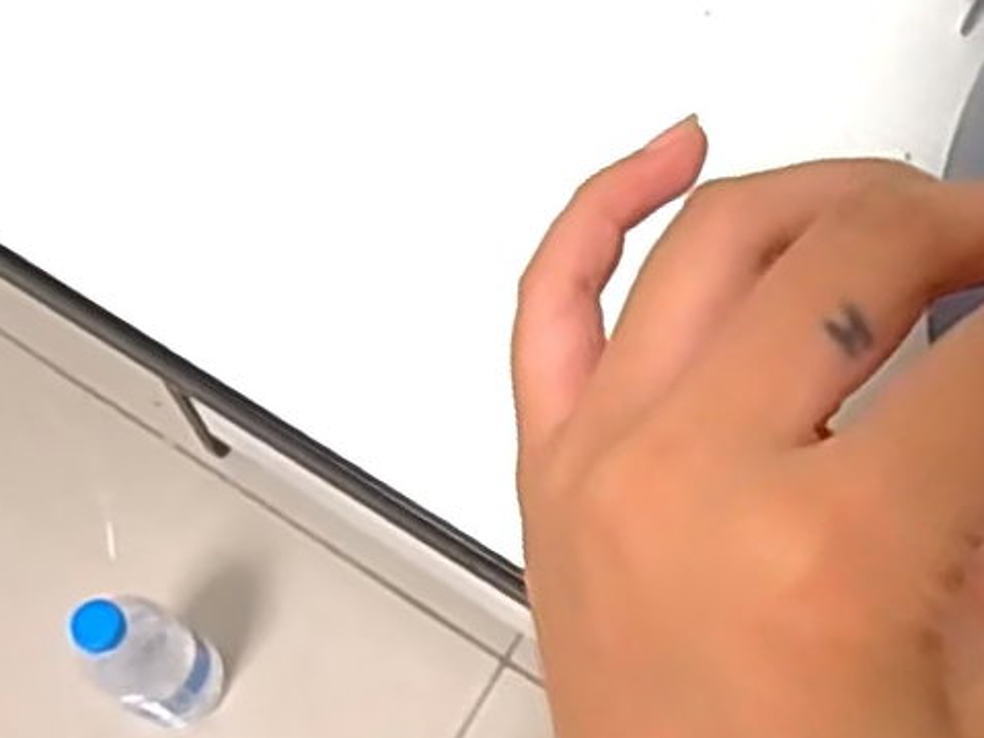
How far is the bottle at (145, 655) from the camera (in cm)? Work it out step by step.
Edges: (79, 603), (212, 711)
Physical size ~ 11.1 cm
Size in the image = sqrt((212 - 79)**2 + (711 - 603)**2) = 171 px
Focal length ~ 1310 px
Depth = focal length * physical size / size in the image = 1310 * 11.1 / 171 = 85.0 cm
